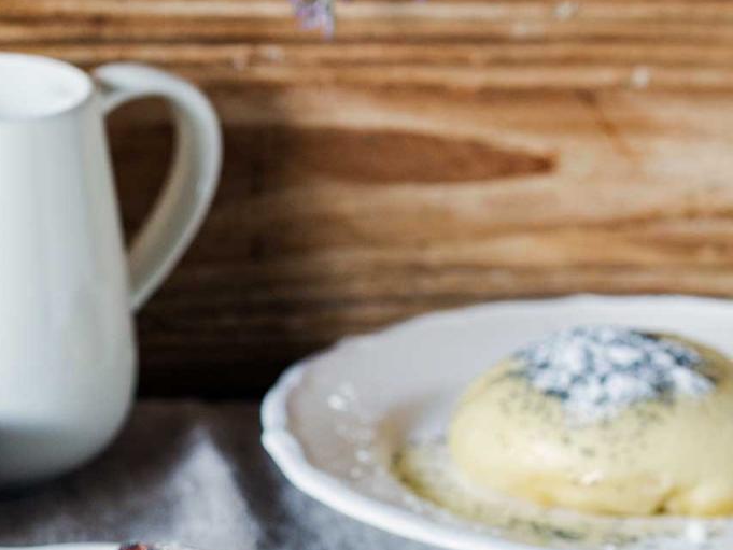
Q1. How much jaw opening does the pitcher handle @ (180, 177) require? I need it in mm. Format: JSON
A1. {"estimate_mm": 50}

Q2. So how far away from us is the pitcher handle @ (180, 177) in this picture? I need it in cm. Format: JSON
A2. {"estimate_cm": 86.6}

